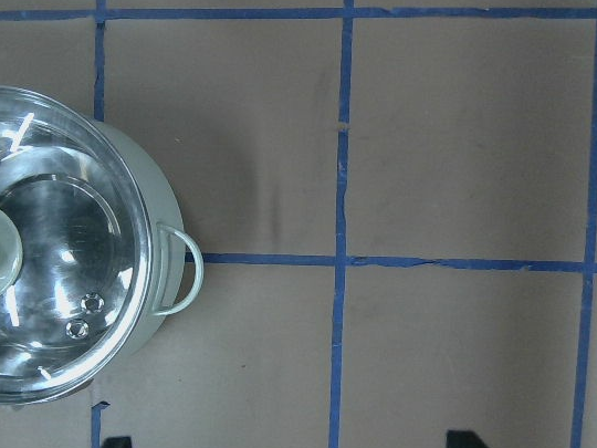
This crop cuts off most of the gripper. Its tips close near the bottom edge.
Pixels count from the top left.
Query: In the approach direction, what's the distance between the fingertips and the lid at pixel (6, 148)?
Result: About 296 mm.
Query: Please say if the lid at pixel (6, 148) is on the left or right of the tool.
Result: Left.
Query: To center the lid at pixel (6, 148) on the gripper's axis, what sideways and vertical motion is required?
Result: 221 mm left and 121 mm up.
